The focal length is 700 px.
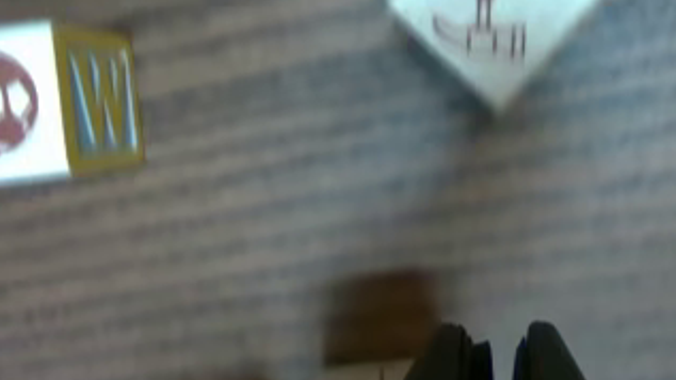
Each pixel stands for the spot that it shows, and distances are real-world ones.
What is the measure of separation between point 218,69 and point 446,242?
0.220 feet

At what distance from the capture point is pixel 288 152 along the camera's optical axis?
0.17m

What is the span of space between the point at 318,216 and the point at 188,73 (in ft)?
0.15

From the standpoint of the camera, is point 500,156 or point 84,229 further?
point 84,229

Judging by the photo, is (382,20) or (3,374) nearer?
(382,20)

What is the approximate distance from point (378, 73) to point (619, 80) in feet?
0.18

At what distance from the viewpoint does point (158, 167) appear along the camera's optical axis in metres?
0.17

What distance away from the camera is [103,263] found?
0.18 metres

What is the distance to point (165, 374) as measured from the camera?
0.18 metres

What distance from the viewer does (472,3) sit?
125 millimetres

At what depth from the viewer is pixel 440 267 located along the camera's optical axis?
162 millimetres

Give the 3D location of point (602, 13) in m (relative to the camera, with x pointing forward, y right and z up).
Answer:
(0.147, 0.059, 0.040)

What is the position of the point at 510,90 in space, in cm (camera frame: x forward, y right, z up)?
(12.6, 3.2, 1.8)

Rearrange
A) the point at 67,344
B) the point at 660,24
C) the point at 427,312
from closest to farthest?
the point at 660,24
the point at 427,312
the point at 67,344

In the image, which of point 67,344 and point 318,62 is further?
point 67,344

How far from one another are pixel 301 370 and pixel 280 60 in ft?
0.24

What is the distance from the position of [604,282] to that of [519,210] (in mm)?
26

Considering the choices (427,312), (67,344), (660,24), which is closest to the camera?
(660,24)

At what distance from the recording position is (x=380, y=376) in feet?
0.52

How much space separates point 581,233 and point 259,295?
77 millimetres

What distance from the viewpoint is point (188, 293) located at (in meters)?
0.18

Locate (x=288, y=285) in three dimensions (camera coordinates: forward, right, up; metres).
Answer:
(0.171, -0.010, -0.022)

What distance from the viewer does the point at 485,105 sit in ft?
0.51
